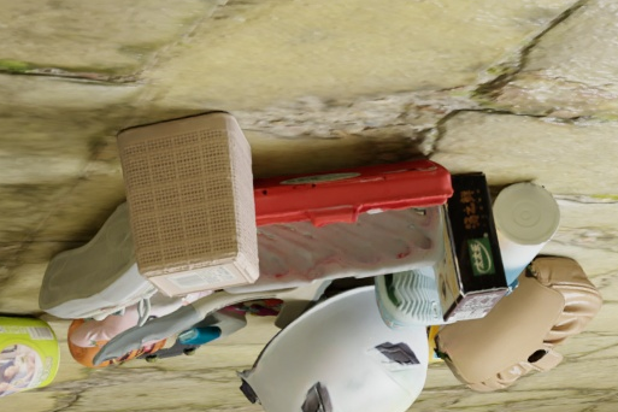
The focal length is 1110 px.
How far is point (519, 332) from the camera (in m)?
1.309
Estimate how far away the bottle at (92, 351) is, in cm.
132.1
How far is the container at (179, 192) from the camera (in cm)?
82.7
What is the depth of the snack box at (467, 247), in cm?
101.8
